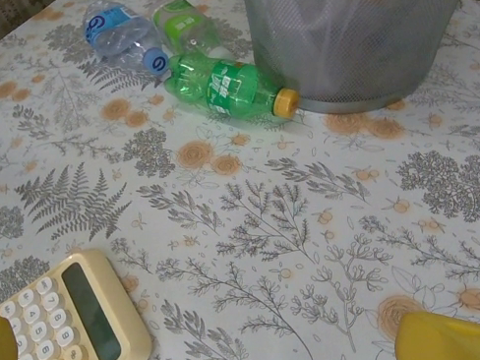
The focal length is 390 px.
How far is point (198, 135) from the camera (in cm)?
45.7
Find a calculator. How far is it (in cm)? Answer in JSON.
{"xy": [79, 330], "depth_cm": 32.3}
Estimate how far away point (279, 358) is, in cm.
29.8
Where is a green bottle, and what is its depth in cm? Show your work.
Position in the image: (228, 87)
Edges: (226, 113), (238, 62)
Apparent size = sqrt((238 - 226)^2 + (113 - 62)^2) = 52 px
Actual size: about 5.8 cm
Distance = focal length * actual size / apparent size = 390 * 5.8 / 52 = 43.5 cm
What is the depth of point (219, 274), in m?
0.35
